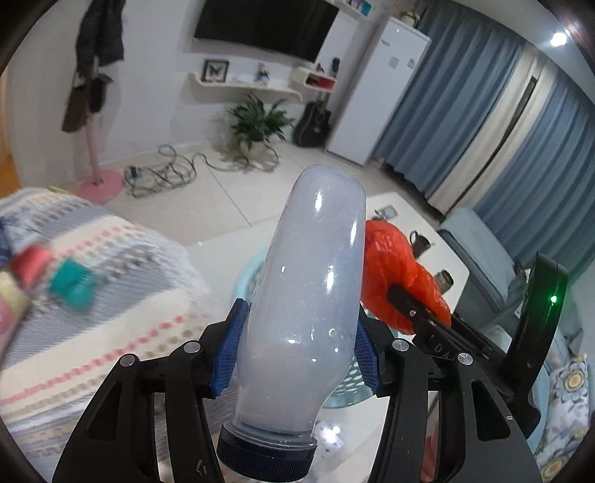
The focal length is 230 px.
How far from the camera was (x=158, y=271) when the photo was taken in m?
0.18

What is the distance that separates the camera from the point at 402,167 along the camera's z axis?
2.30 metres

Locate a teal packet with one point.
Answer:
(71, 286)

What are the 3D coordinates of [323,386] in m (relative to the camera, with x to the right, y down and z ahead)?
(0.010, 0.056, 0.078)

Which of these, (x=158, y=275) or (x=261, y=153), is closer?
(x=158, y=275)

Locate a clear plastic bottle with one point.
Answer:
(309, 297)

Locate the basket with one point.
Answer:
(346, 386)

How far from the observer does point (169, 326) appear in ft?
0.50

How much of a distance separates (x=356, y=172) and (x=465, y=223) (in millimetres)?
1246

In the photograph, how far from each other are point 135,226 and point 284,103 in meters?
2.04

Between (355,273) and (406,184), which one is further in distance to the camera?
(406,184)

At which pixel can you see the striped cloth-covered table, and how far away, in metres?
(112, 297), 0.146 metres

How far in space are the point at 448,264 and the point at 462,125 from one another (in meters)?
1.67

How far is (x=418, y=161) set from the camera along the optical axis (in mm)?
2127

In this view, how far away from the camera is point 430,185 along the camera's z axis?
2145 millimetres

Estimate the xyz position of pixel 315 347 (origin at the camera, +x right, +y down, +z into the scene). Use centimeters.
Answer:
(0.7, 3.9, 8.2)

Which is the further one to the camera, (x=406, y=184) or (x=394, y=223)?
(x=406, y=184)

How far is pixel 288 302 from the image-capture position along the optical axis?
0.288ft

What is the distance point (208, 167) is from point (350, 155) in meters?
1.52

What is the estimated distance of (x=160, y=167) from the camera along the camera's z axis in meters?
1.33

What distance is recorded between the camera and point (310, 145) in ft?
7.50
